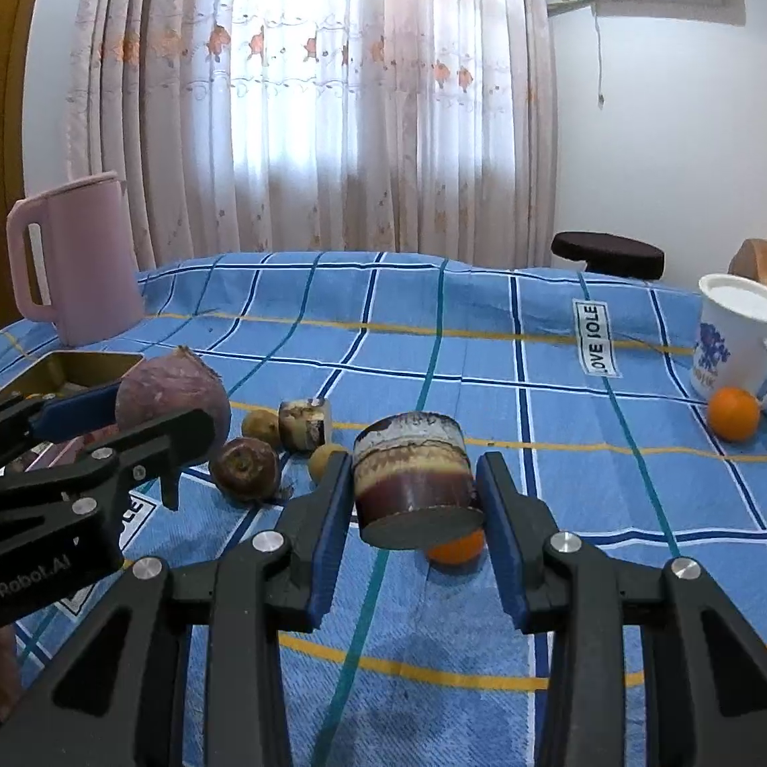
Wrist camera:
- Is the breadth of the short brown-banded cylinder smaller than 2 centimeters?
A: Yes
B: No
- B
